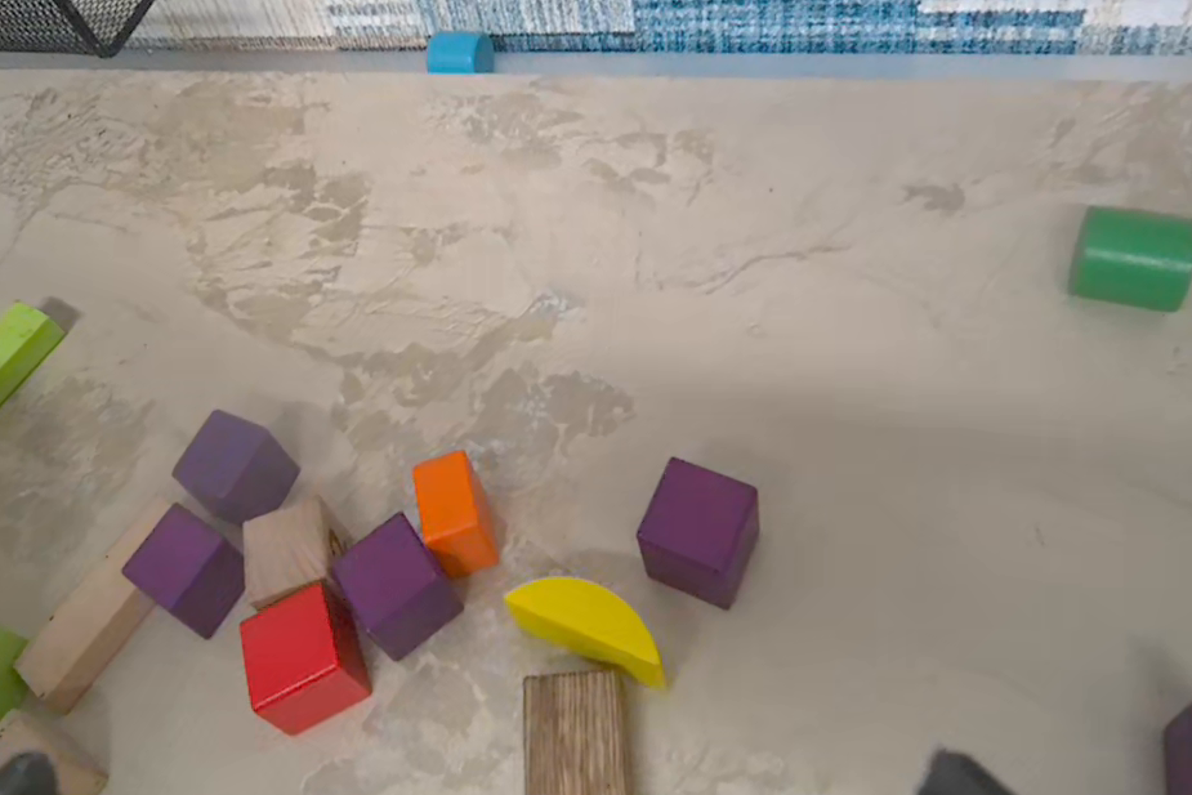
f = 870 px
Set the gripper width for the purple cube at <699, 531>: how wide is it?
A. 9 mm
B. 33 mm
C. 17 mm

B

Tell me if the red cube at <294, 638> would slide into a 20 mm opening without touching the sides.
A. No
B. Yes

A

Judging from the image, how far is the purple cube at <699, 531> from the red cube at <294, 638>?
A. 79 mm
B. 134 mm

B

